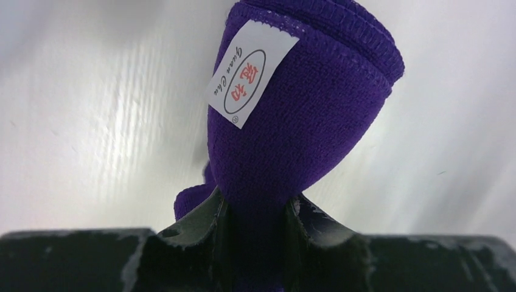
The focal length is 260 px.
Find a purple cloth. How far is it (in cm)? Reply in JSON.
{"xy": [341, 68], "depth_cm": 8.6}
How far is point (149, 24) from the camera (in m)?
0.17
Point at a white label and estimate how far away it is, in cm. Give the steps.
Location: (260, 45)
Opposite edges: (218, 112), (273, 27)
Size in the image = sqrt((273 - 218)^2 + (112 - 27)^2) = 101 px
Physical size ≈ 3.5 cm
Distance = focal length * physical size / size in the image = 260 * 3.5 / 101 = 9.0 cm
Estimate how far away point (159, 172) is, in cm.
20.3
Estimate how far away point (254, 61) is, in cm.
9.0
